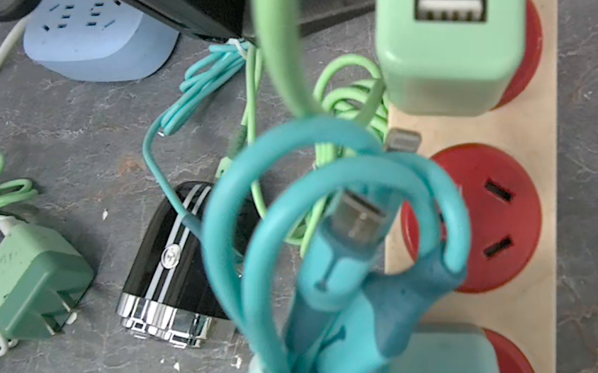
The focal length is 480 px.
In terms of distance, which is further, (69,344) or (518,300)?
(69,344)

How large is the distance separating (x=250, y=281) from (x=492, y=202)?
5.7cm

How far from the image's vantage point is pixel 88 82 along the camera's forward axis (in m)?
0.363

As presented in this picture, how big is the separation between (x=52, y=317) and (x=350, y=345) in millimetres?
249

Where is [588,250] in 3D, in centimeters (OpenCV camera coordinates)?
(11.7, 2.5, 17.2)

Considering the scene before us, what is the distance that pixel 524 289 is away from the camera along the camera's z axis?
107 millimetres

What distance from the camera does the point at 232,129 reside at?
0.945ft

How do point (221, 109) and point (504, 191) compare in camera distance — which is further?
point (221, 109)

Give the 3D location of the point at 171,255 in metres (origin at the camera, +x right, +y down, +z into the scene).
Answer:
(-0.053, 0.029, 0.242)

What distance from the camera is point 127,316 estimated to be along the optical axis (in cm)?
24.5

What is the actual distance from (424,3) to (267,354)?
0.064m

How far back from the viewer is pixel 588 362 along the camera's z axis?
16.3cm

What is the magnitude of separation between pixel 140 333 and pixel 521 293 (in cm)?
21.3

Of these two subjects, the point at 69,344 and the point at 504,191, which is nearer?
the point at 504,191

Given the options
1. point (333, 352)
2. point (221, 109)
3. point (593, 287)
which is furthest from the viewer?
point (221, 109)

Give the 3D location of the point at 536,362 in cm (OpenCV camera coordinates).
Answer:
(5.7, 4.0, 10.6)

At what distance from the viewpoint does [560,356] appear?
17.0 centimetres

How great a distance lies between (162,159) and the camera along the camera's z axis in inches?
12.13

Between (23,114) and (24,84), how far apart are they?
2.4 centimetres

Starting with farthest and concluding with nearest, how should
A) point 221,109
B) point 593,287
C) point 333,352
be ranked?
point 221,109 → point 593,287 → point 333,352

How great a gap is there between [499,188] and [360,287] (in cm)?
4.6

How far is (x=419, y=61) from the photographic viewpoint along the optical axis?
77 mm

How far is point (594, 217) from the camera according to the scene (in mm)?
174
